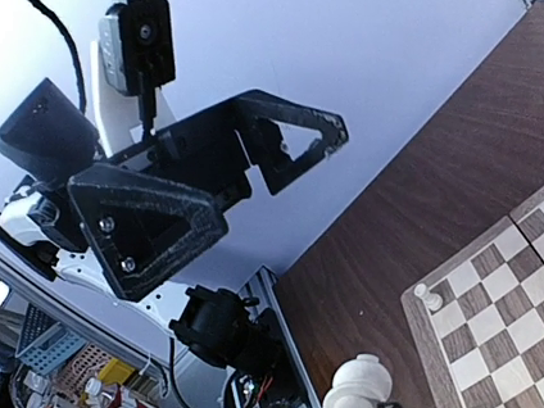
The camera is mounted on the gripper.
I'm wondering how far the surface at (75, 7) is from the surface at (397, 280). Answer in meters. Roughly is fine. Looks like 0.58 metres.
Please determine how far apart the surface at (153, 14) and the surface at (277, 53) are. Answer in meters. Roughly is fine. My estimate is 0.46 metres.
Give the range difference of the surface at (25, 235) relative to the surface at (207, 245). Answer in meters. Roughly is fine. It's 0.30 metres deeper.
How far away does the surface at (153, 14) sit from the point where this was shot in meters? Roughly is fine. Estimated at 0.21 metres.
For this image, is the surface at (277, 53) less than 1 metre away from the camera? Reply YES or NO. YES
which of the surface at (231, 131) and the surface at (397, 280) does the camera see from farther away The surface at (397, 280), I'd say.
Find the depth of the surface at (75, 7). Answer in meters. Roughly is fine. I'd say 0.55 metres.
